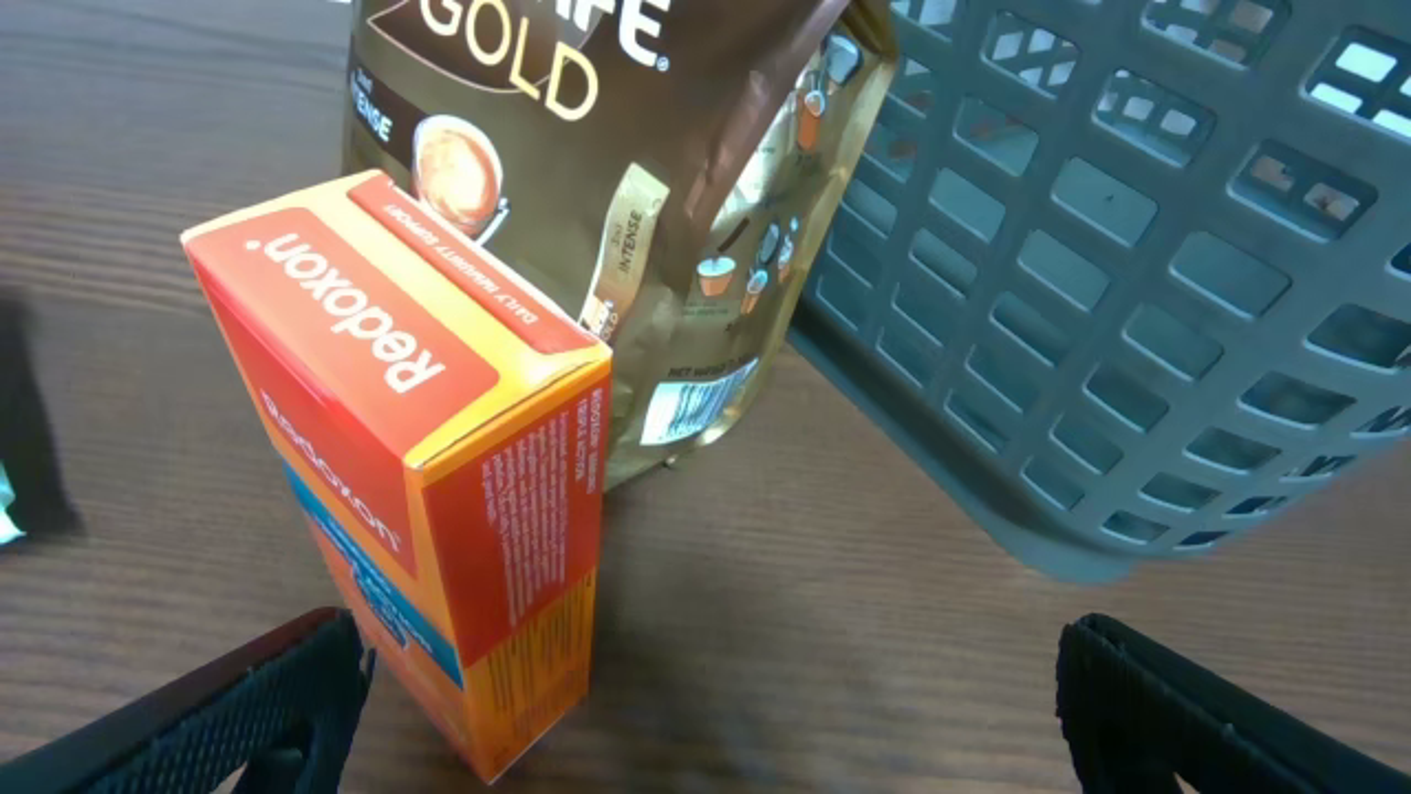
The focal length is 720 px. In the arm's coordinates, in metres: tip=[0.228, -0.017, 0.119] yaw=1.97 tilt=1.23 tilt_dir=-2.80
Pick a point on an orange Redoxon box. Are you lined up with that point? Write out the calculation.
Orange Redoxon box: at (419, 462)
Where the gripper would land if lowered vertically: below the picture
Offset right in the picture ≈ -0.040 m
Offset up in the picture ≈ 0.018 m
Picture right, in the arm's axes = (cos(yaw), sin(yaw)) = (cos(1.97), sin(1.97)) = (-0.389, 0.921)
Picture up, in the arm's axes = (-sin(yaw), cos(yaw)) = (-0.921, -0.389)
Move = offset right × picture right + offset up × picture up = -0.040 × (-0.389, 0.921) + 0.018 × (-0.921, -0.389) = (-0.001, -0.044) m
Target = tip + move = (0.228, -0.017) + (-0.001, -0.044) = (0.227, -0.061) m
Distance to move = √((-0.001)² + (-0.044)²) = 0.044 m
Lined up (within 0.02 m)? 0.044 ≥ 0.02, so no
